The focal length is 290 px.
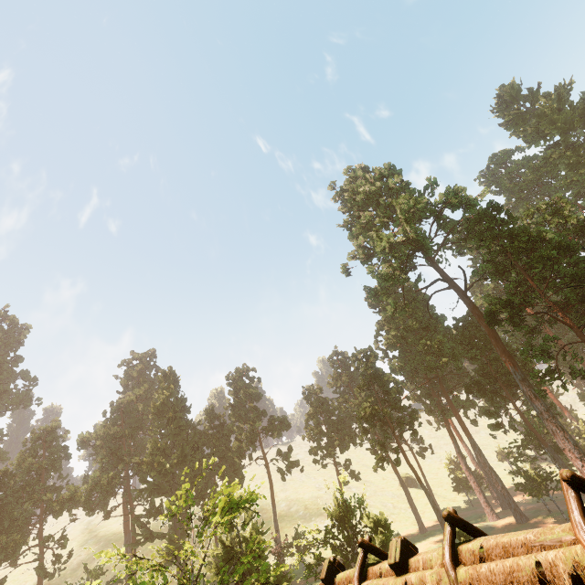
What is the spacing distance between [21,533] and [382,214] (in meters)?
64.7

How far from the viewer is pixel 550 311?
28984mm

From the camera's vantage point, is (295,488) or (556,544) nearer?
(556,544)

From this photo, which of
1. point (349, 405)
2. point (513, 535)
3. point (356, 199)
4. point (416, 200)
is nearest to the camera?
point (513, 535)

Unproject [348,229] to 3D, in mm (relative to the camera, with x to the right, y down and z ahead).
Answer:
(9489, -10569, 49375)

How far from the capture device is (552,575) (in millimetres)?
2811

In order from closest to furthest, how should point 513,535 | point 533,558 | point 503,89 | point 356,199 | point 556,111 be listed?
point 533,558 → point 513,535 → point 356,199 → point 556,111 → point 503,89

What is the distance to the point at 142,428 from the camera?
49.4 meters

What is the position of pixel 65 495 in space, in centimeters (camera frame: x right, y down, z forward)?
(-2982, 2670, 3841)

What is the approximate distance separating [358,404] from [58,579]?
66.3 meters

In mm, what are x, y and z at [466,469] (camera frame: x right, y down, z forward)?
(23459, 23828, 39406)

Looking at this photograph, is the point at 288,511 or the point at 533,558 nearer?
the point at 533,558

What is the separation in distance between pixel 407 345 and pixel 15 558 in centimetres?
5649

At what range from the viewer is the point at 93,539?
6756 centimetres

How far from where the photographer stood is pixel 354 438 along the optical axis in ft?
156

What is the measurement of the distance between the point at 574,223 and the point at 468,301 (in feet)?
41.5

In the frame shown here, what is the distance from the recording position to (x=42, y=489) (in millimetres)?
40844

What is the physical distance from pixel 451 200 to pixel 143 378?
205 ft

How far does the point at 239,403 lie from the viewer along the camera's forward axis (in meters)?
49.2

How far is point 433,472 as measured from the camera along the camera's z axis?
7638 centimetres

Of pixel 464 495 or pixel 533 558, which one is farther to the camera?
pixel 464 495

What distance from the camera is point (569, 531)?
118 inches

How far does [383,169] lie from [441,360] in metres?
29.2
